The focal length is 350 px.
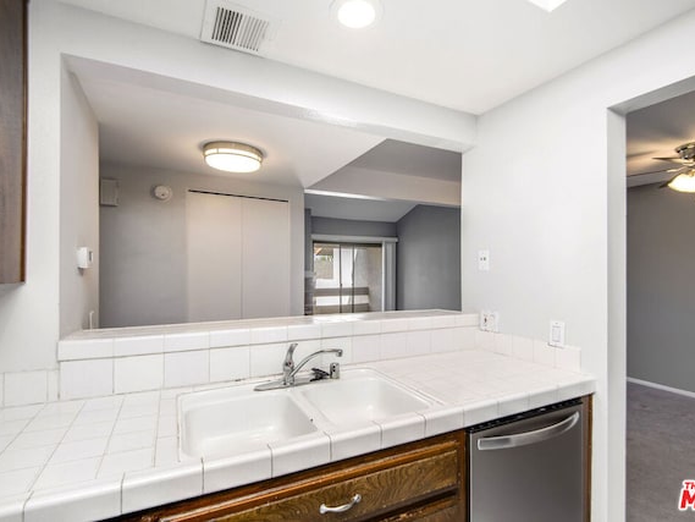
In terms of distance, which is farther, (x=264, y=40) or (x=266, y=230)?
(x=266, y=230)

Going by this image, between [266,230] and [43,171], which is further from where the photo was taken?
[266,230]

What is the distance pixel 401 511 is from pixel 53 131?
1.71m

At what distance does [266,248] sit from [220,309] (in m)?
0.76

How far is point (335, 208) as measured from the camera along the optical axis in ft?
18.2

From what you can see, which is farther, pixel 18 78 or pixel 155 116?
pixel 155 116

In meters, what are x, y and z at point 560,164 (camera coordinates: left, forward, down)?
(-1.00, 1.66, -0.46)

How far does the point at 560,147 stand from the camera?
1659 mm

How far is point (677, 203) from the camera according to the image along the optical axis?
3.91m

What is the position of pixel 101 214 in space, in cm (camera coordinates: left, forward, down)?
(204, 291, -39)

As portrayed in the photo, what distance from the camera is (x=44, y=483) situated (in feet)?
2.52

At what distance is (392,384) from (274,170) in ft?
7.49

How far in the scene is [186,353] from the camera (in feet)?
4.59

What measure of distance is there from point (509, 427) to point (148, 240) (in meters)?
3.05

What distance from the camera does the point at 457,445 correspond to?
3.90 ft

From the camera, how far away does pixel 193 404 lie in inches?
50.6

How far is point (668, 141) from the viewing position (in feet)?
9.19

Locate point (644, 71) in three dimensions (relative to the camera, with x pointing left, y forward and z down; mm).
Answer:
(-1171, 1384, -747)

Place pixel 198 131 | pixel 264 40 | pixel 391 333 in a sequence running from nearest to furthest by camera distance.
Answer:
pixel 264 40, pixel 391 333, pixel 198 131

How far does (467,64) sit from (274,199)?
2.48 metres

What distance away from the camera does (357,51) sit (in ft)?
4.90

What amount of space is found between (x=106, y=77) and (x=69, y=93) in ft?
0.49

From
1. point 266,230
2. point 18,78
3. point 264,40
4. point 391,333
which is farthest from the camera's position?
point 266,230
